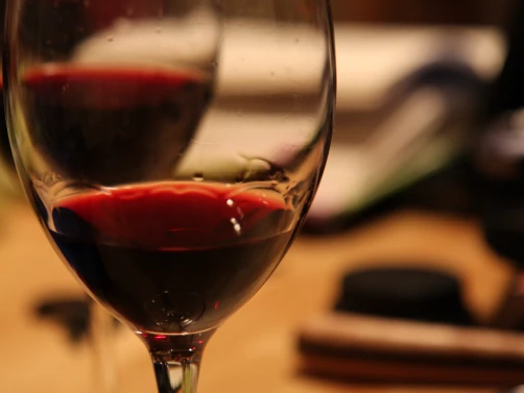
The estimated length of the red wine at (172,248) is 5 cm.
The z-distance from the camera to the red wine at (172,248) is 36 cm.
